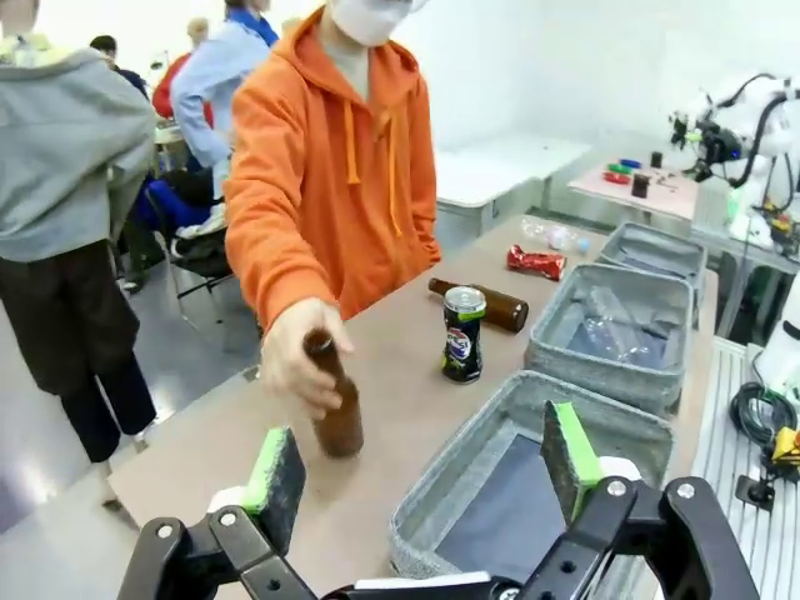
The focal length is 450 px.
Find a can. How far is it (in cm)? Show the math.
Pixel: (465, 303)
Opposite edges: (463, 383), (465, 286)
Size in pixels = √((465 - 463)² + (383 - 286)²) = 97 px
Physical size ≈ 13.8 cm
Depth = focal length × physical size / size in pixels = 450 × 13.8 / 97 = 64.0 cm
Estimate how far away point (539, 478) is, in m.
0.49
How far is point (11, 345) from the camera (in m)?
2.01
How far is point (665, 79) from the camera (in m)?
2.67
